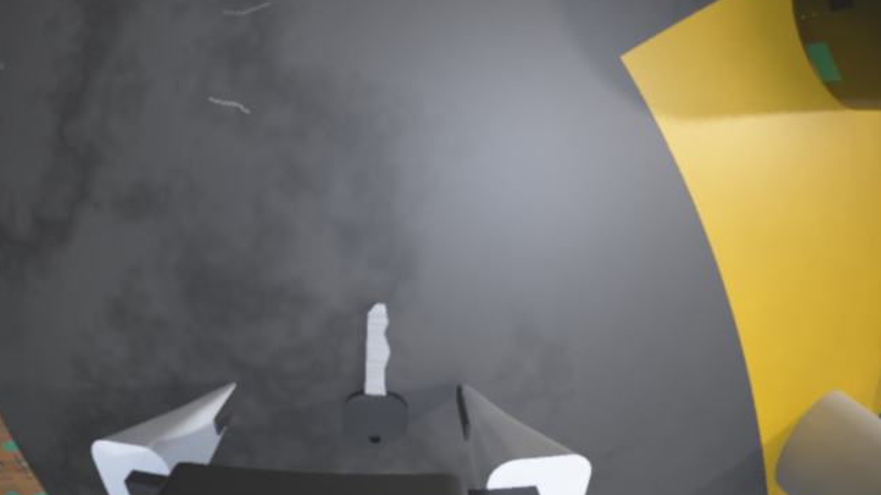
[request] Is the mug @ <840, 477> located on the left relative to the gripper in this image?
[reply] no
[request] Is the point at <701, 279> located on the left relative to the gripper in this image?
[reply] no
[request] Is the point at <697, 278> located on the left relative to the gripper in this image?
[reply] no
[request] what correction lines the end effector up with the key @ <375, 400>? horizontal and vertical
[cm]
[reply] 1.0 centimeters right and 0.2 centimeters down in the gripper's frame.
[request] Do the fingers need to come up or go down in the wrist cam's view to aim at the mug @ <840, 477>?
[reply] I'd say down.
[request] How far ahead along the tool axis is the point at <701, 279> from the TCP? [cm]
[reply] Something like 0.5 centimeters.
